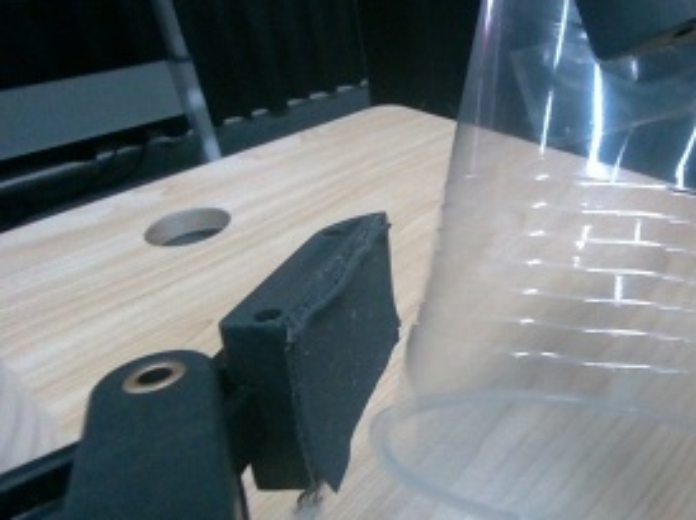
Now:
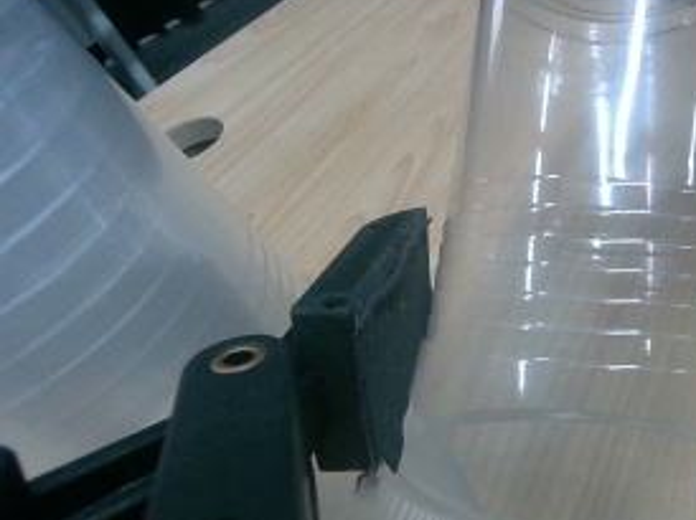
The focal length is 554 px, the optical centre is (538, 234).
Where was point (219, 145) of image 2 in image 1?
[216, 239]
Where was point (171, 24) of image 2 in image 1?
[258, 112]
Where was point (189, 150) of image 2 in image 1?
[188, 236]
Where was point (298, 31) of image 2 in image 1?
[340, 149]
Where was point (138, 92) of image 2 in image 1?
[202, 163]
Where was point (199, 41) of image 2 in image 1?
[275, 132]
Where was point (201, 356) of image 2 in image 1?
on the gripper
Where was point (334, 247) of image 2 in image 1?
hidden
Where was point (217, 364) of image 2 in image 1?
on the gripper
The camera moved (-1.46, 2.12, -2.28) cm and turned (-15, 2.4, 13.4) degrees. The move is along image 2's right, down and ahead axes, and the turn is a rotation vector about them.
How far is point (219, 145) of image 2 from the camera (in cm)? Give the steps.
In image 1: (216, 239)
Lens distortion: small
Without the rotation = (216, 239) rotated by (15, -2.4, -13.4) degrees = (172, 172)
Shift in x = 172 - 219 = -47 px
Pixels from centre = 172 - 538 = -366 px
Depth = (focal length * move right - pixels from centre * move ahead) / shift = (554 * (-1.46) - (-366) * (-2.28)) / (-47) = (-808.84 - 834.48) / (-47) = -1643.32 / (-47) = 35.0 cm
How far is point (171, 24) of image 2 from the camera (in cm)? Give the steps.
In image 1: (258, 112)
Lens distortion: small
Without the rotation = (258, 112) rotated by (15, -2.4, -13.4) degrees = (162, 25)
Shift in x = 162 - 171 = -9 px, too small to triangulate
Depth by eye ≈ 199.5 cm
